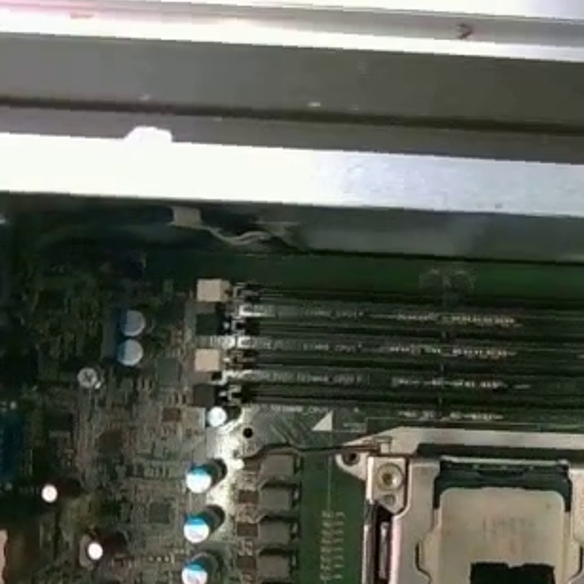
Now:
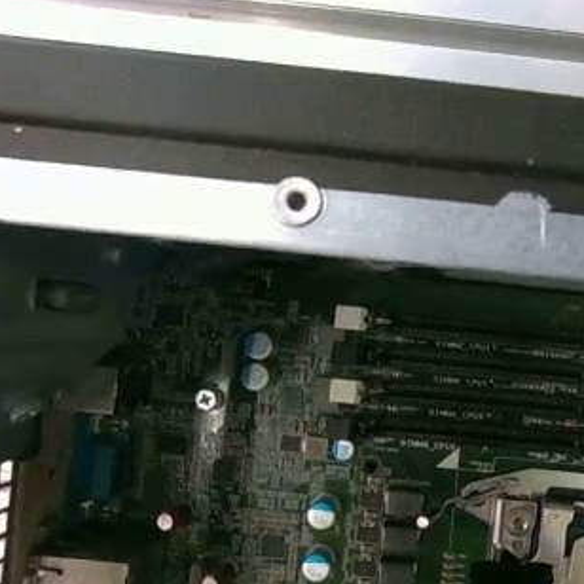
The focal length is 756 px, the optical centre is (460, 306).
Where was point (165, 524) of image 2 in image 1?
[50, 495]
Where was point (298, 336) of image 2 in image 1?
[174, 313]
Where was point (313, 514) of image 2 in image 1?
[191, 479]
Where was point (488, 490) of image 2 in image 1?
[361, 449]
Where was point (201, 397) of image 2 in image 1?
[84, 375]
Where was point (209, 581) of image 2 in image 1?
[94, 546]
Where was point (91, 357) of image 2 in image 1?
out of view
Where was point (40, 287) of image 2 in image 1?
out of view
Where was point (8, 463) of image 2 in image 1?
out of view
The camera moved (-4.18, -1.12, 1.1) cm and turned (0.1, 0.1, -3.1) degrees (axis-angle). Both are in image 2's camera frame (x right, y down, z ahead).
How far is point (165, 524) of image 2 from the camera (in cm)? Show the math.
Match in image 1: (50, 495)
Lens distortion: small
With the camera's turn undone = (50, 495) rotated by (-0.1, -0.1, 3.1) degrees = (38, 474)
Parallax in x = 38 - 165 = -127 px
Pixels from centre = 38 - 460 = -422 px
Depth = (focal length * move right - pixels from centre * move ahead) / parallax = (756 * (-4.18) - (-422) * 1.1) / (-127) = (-3160.08 - (-464.2)) / (-127) = -2695.88 / (-127) = 21.2 cm
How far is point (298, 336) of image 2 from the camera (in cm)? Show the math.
Match in image 1: (174, 313)
Lens distortion: small
With the camera's turn undone = (174, 313) rotated by (-0.1, -0.1, 3.1) degrees = (172, 299)
Parallax in x = 172 - 298 = -126 px
Pixels from centre = 172 - 460 = -288 px
Depth = (focal length * move right - pixels from centre * move ahead) / parallax = (756 * (-4.18) - (-288) * 1.1) / (-126) = (-3160.08 - (-316.8)) / (-126) = -2843.28 / (-126) = 22.6 cm
